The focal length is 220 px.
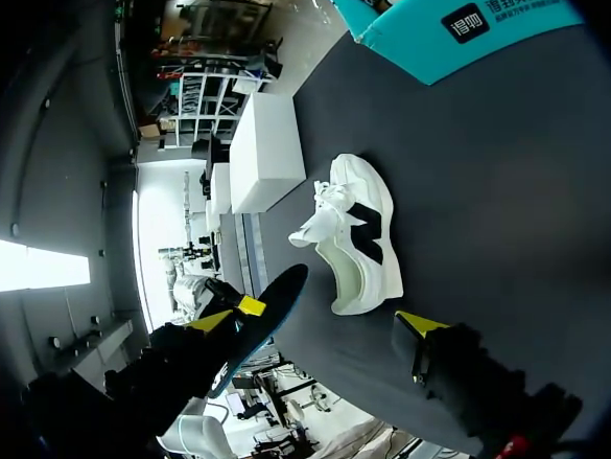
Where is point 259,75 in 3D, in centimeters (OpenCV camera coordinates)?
(-72.8, -234.9, 270.9)

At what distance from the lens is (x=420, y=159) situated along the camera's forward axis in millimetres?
296

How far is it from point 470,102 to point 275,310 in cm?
40.9

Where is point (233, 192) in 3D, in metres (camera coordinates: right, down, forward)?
(-0.281, -0.143, 0.815)

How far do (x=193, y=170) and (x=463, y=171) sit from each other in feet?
16.985

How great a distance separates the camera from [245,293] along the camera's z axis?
1477 mm

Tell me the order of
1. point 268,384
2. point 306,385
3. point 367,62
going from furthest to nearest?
1. point 268,384
2. point 306,385
3. point 367,62

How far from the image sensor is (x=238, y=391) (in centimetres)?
412.6

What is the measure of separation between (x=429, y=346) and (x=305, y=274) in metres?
0.267

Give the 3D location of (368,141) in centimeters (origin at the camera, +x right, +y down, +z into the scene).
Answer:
(12.0, -17.1, 39.0)

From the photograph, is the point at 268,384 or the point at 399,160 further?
the point at 268,384

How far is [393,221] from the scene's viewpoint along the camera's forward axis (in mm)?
358

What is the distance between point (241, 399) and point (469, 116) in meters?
6.057

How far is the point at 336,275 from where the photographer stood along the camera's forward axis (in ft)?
1.244

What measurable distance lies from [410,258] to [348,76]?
41.5 centimetres

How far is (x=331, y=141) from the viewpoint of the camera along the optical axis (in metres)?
0.490

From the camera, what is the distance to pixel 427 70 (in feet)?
0.707

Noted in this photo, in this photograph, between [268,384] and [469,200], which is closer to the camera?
[469,200]

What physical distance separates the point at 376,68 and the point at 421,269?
1.279ft

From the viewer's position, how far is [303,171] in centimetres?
59.9

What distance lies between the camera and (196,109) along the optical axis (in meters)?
3.153

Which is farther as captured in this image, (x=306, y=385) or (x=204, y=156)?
(x=204, y=156)

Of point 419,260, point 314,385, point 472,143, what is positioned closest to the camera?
point 472,143
